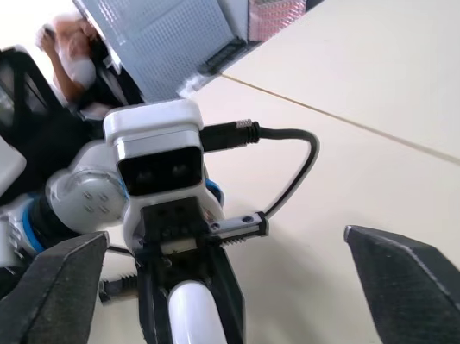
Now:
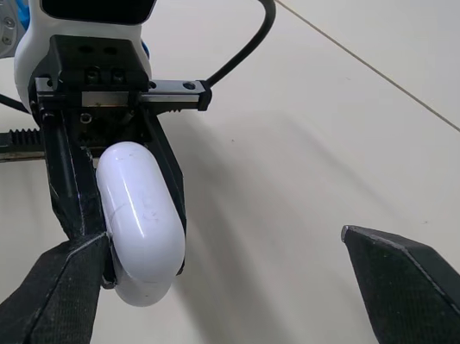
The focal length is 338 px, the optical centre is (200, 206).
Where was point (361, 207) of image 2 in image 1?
hidden
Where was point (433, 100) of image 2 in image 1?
out of view
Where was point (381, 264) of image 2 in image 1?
on the gripper
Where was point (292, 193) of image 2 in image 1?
hidden
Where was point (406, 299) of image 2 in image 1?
on the gripper
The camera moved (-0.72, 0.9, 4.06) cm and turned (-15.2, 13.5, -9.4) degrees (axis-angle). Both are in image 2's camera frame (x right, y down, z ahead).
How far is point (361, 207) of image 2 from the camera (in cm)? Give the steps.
In image 1: hidden, so can't triangulate
Depth ≈ 21.9 cm
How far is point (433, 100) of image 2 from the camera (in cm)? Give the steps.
In image 1: out of view, so can't triangulate
Depth ≈ 26.0 cm
